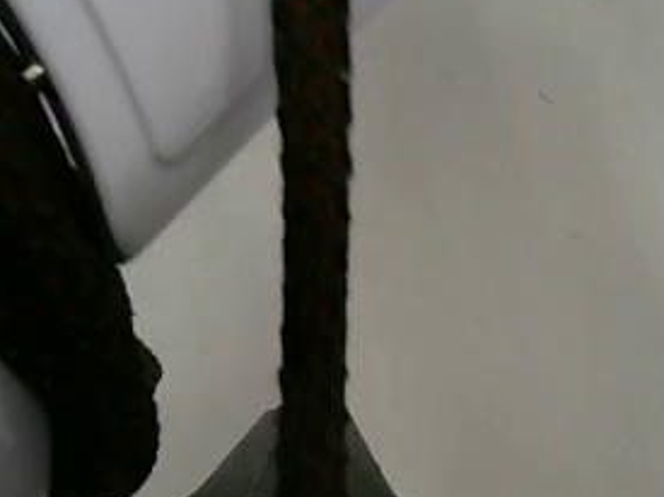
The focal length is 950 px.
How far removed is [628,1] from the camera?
1.397 ft

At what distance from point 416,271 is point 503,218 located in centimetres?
4.2

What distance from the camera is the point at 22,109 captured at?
80mm

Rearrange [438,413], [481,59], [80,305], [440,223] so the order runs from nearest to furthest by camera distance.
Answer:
1. [80,305]
2. [438,413]
3. [440,223]
4. [481,59]

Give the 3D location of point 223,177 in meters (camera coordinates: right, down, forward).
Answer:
(-0.044, -0.028, 0.390)

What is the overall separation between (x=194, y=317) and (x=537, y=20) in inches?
7.86

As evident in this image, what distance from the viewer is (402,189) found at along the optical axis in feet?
1.261

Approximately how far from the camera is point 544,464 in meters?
0.330

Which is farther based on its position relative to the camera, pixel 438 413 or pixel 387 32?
pixel 387 32

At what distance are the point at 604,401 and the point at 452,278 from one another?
0.240 feet

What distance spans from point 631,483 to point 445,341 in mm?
84

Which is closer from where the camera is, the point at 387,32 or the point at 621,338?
the point at 621,338

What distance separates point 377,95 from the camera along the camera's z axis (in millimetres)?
406

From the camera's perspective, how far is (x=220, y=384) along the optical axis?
34.8 cm

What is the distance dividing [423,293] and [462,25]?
131 mm

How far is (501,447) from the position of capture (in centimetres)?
33.4

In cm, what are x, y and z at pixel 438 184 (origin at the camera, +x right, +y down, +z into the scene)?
(4.3, -2.5, 38.5)

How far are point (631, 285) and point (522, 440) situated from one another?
77 mm

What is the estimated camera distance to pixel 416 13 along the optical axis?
0.425 m

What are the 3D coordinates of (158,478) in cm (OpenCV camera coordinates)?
(-6.2, 8.2, 33.0)

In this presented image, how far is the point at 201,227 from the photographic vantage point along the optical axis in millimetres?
379

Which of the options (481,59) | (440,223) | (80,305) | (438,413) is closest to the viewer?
(80,305)
